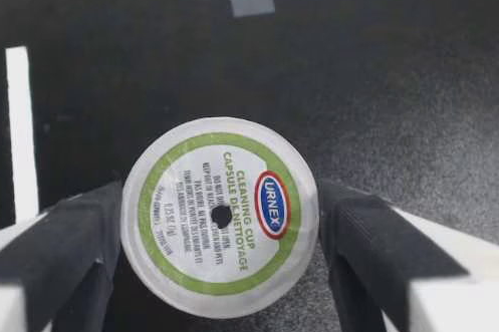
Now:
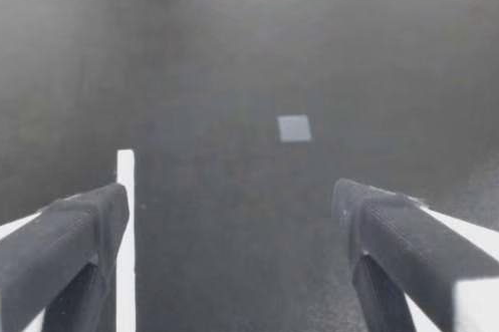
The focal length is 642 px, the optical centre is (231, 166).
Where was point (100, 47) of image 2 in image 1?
out of view
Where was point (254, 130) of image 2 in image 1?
[195, 4]
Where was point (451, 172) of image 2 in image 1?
[471, 43]
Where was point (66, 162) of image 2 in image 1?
out of view
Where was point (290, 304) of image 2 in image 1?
hidden
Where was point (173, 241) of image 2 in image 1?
[89, 172]
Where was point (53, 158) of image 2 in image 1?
out of view
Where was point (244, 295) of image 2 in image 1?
hidden
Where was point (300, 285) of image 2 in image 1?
hidden
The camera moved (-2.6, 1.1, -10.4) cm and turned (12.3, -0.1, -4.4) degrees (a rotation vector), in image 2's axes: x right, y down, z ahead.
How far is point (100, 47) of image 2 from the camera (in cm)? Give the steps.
In image 1: out of view, so can't triangulate
Estimated depth ≈ 41.9 cm
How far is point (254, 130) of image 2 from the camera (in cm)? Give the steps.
In image 1: (195, 4)
Lens distortion: small
With the camera's turn undone = (195, 4) rotated by (-12.3, 0.1, 4.4) degrees = (204, 143)
Parallax in x = 204 - 254 = -50 px
Pixels from centre = 204 - 231 = -27 px
Depth = (focal length · move right - pixels from centre · move ahead) / parallax = (642 · (-2.6) - (-27) · (-10.4)) / (-50) = (-1669.2 - 280.8) / (-50) = -1950 / (-50) = 39.0 cm
